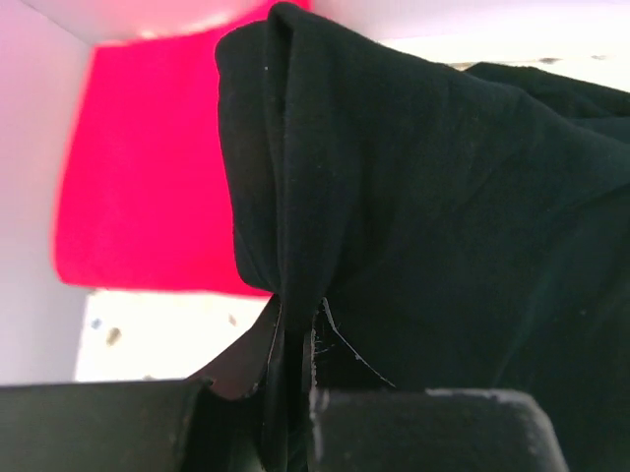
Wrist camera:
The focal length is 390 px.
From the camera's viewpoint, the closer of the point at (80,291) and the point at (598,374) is the point at (598,374).
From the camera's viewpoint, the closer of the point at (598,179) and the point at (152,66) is the point at (598,179).
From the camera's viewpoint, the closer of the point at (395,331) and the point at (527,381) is the point at (395,331).
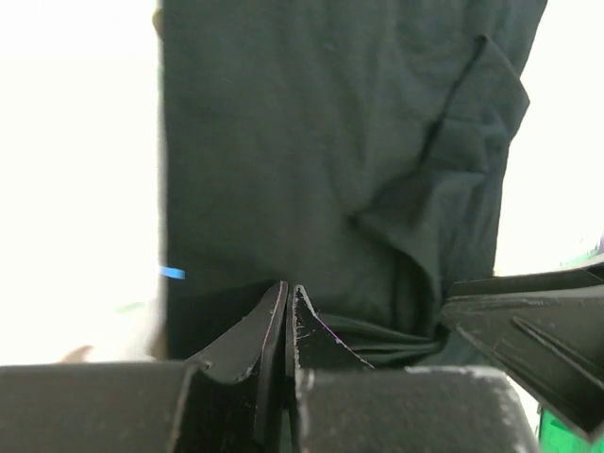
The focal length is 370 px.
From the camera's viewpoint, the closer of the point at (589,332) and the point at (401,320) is the point at (589,332).
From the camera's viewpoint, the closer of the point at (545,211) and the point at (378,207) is the point at (378,207).
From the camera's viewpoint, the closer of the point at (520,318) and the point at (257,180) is the point at (257,180).
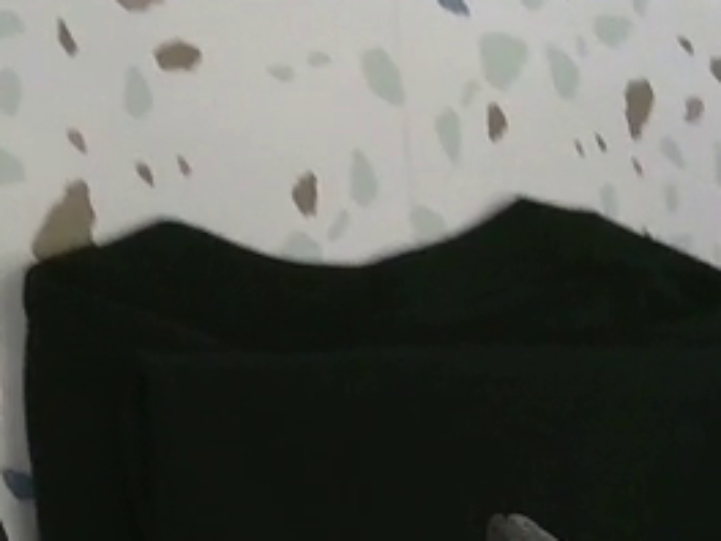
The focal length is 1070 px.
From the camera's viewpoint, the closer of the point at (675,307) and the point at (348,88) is the point at (348,88).
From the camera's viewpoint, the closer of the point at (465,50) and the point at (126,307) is the point at (126,307).
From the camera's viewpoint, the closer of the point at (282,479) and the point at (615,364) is the point at (282,479).
